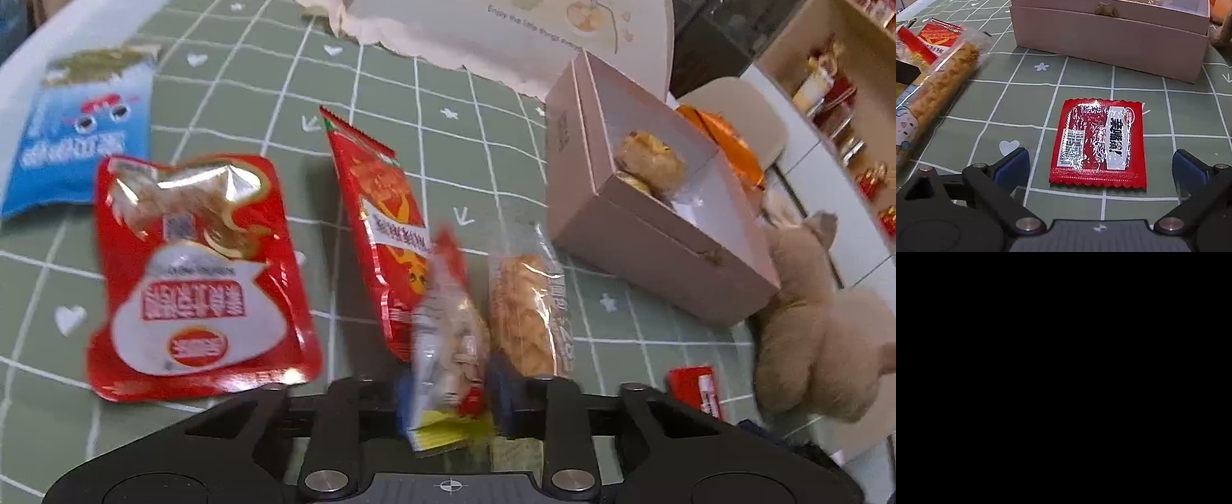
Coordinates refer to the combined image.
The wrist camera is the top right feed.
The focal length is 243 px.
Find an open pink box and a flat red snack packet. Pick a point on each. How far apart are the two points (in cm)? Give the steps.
Open pink box: pixel (1110, 29), depth ≈ 21.5 cm
Flat red snack packet: pixel (1097, 146), depth ≈ 15.9 cm
Difference across the image ≈ 9.5 cm
Depth difference = 21.5 − 15.9 = 5.6 cm
Straight-line distance = √(difference across the image² + depth difference²) = √(9.5² + 5.6²) = 11.0 cm
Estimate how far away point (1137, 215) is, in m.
0.131
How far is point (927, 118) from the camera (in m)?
0.164
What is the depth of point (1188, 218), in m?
0.058
